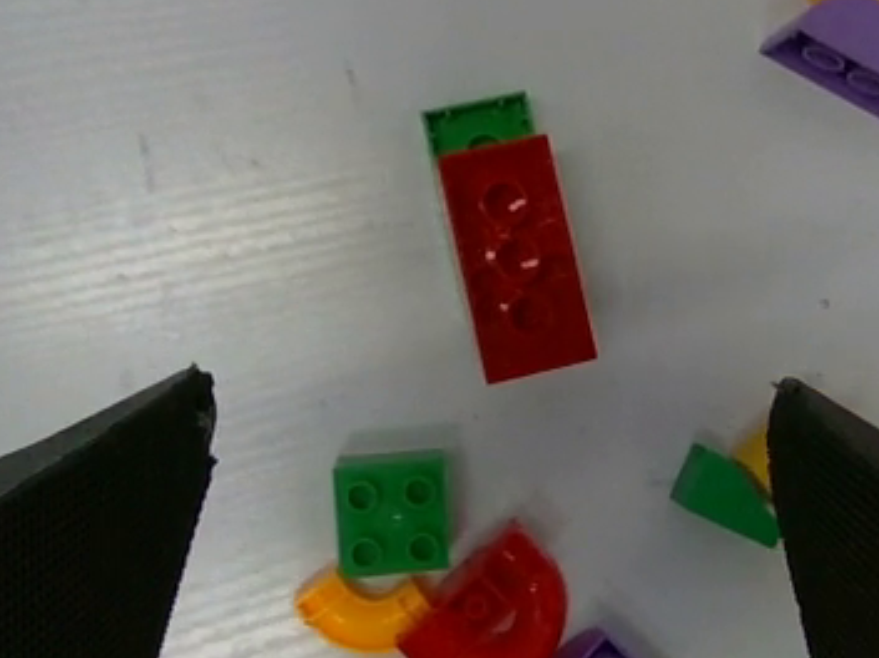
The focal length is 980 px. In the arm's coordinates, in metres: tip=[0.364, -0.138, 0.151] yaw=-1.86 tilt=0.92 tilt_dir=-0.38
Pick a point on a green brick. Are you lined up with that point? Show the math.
Green brick: pixel (392, 499)
Where the gripper would land if it went straight down: (451, 348)
Error right in the image ≈ -0.017 m
Error up in the image ≈ -0.042 m
Image right, in the arm's axes = (cos(yaw), sin(yaw)) = (cos(-1.86), sin(-1.86)) = (-0.285, -0.958)
Image up, in the arm's axes = (-sin(yaw), cos(yaw)) = (0.958, -0.285)
Move = error right * image right + error up * image up = -0.017 * (-0.285, -0.958) + (-0.042) * (0.958, -0.285) = (-0.035, 0.028) m
Goal = tip + move = (0.364, -0.138) + (-0.035, 0.028) = (0.329, -0.110) m
Length of the move = sqrt((-0.035)^2 + 0.028^2) = 0.045 m
Lined up (within 0.02 m)? 0.045 >= 0.02, so no
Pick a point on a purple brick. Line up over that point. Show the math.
Purple brick: pixel (857, 46)
Where the gripper would land if it went straight down: (451, 348)
Error right in the image ≈ 0.114 m
Error up in the image ≈ 0.089 m
Image right, in the arm's axes = (cos(yaw), sin(yaw)) = (cos(-1.86), sin(-1.86)) = (-0.285, -0.958)
Image up, in the arm's axes = (-sin(yaw), cos(yaw)) = (0.958, -0.285)
Move = error right * image right + error up * image up = 0.114 * (-0.285, -0.958) + 0.089 * (0.958, -0.285) = (0.053, -0.135) m
Goal = tip + move = (0.364, -0.138) + (0.053, -0.135) = (0.417, -0.273) m
Length of the move = sqrt(0.053^2 + (-0.135)^2) = 0.145 m
Lined up before moving (within 0.02 m)? 0.145 >= 0.02, so no
